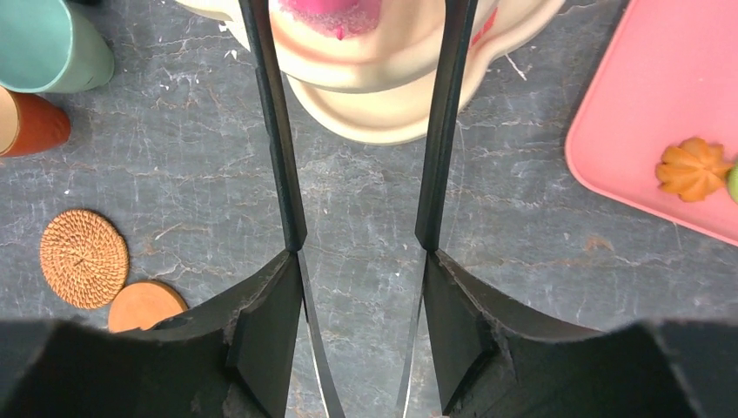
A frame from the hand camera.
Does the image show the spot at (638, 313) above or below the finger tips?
Below
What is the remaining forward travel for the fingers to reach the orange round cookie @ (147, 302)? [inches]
2.9 in
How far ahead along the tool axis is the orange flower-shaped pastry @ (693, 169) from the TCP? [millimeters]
100 mm
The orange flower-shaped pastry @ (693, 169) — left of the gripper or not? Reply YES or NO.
NO
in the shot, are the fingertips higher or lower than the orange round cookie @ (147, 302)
Higher
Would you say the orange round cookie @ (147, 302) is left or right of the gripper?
Left
